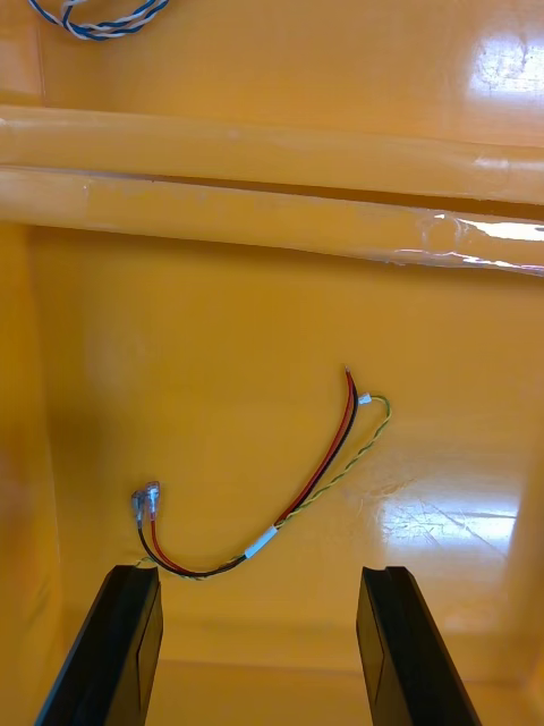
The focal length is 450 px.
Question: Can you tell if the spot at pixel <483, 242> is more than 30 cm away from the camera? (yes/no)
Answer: no

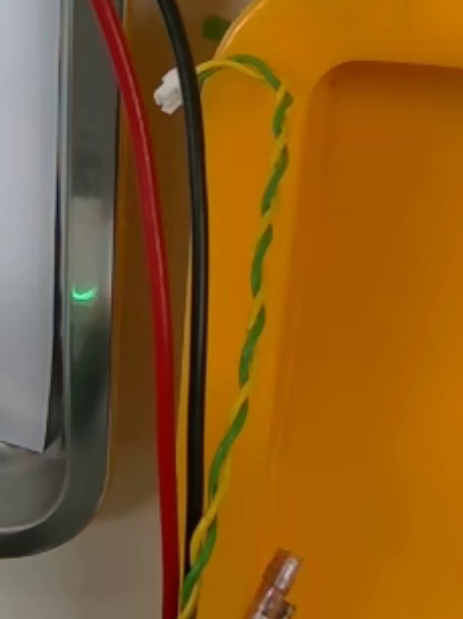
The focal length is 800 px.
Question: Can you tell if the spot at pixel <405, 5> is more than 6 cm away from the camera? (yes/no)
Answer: yes

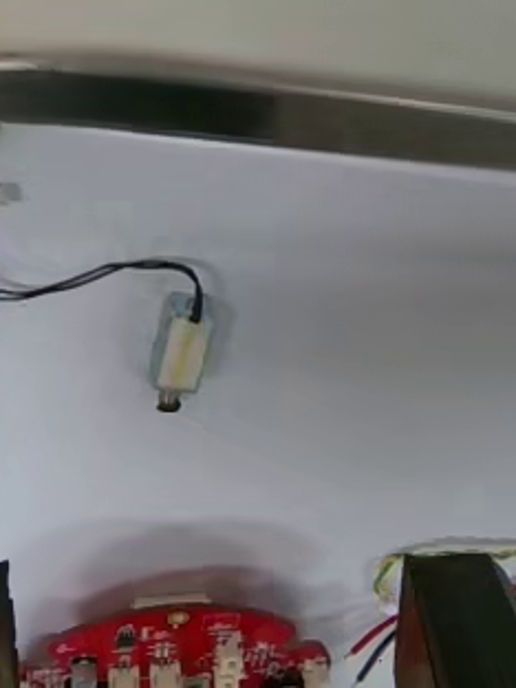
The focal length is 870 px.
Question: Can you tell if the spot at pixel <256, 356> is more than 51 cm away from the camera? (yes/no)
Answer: no

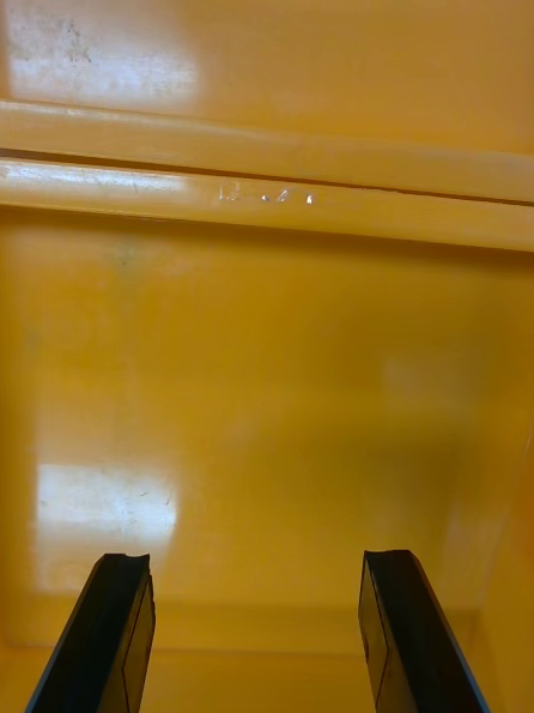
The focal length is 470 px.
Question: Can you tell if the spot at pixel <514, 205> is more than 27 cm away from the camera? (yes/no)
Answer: no

